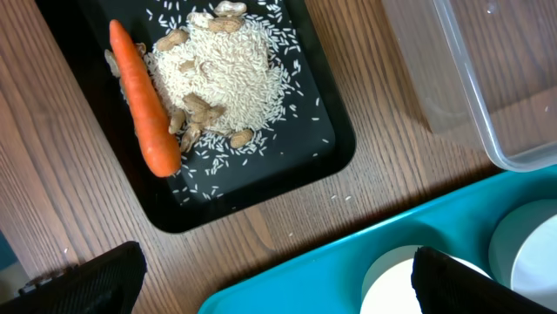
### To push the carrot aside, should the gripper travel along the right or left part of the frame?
left

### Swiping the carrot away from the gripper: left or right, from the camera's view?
left

